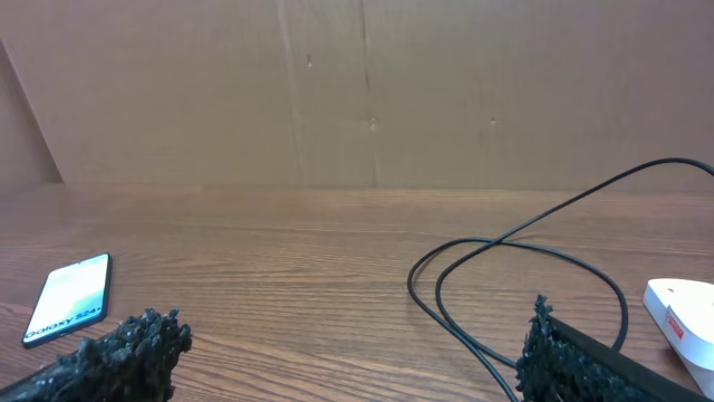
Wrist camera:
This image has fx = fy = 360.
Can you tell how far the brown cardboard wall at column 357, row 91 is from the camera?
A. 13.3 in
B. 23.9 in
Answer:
B
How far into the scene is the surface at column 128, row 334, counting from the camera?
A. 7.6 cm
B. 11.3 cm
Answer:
A
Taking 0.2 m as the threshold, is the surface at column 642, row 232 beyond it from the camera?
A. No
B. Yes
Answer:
B
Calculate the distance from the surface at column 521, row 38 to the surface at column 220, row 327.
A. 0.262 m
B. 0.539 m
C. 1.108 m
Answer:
B
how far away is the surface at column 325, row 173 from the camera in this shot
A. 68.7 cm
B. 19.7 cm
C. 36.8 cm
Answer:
A
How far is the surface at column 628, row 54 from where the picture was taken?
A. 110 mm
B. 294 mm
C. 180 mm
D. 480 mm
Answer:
D
